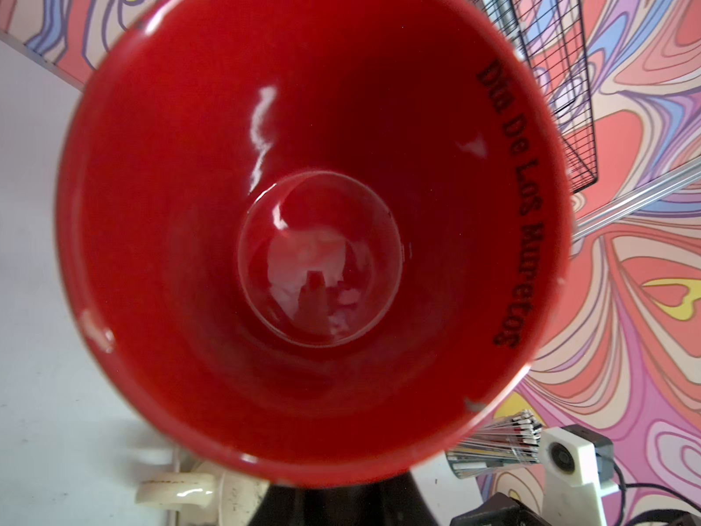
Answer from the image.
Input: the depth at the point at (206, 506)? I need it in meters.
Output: 0.211 m
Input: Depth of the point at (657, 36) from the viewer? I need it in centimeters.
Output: 50.2 cm
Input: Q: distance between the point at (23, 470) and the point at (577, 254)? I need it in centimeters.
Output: 102.5 cm
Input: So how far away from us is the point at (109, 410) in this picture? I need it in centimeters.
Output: 24.3 cm
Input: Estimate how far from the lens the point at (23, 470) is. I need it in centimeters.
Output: 19.4 cm
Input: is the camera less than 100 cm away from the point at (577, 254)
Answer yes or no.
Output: yes
